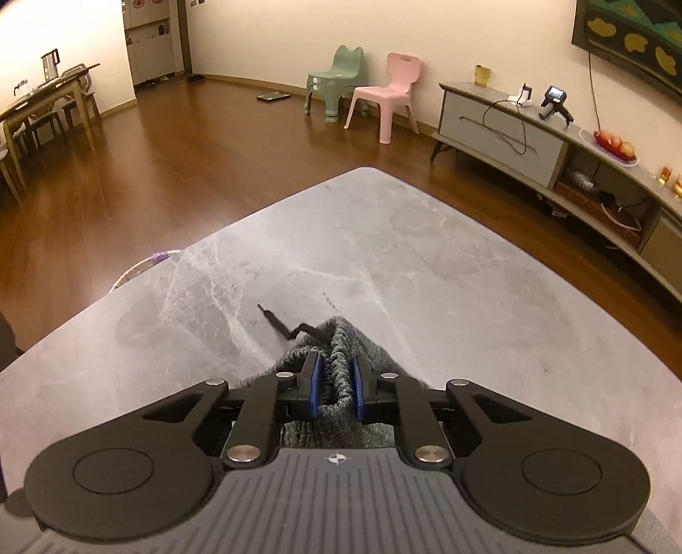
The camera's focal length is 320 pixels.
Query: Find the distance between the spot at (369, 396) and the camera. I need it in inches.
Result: 3.7 inches
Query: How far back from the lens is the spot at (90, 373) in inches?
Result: 11.8 inches
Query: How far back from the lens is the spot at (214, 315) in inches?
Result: 14.8 inches
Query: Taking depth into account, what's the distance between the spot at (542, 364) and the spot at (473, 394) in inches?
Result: 13.2 inches
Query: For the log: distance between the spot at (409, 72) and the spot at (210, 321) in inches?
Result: 87.4 inches
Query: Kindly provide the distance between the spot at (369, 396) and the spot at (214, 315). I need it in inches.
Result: 12.9 inches
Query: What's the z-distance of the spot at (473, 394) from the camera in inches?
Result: 3.3 inches
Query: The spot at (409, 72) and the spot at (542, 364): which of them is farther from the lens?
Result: the spot at (409, 72)
